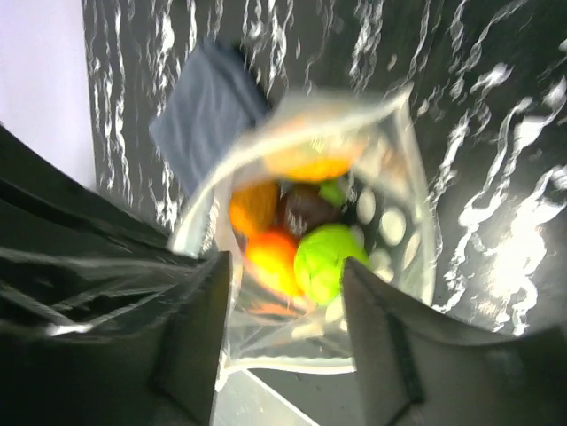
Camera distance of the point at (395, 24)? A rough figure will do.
29 cm.
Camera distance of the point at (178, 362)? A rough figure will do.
8 cm.
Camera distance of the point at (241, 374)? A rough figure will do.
55 cm.
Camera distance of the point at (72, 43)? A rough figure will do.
62 cm.
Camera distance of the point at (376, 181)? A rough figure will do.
34 cm.
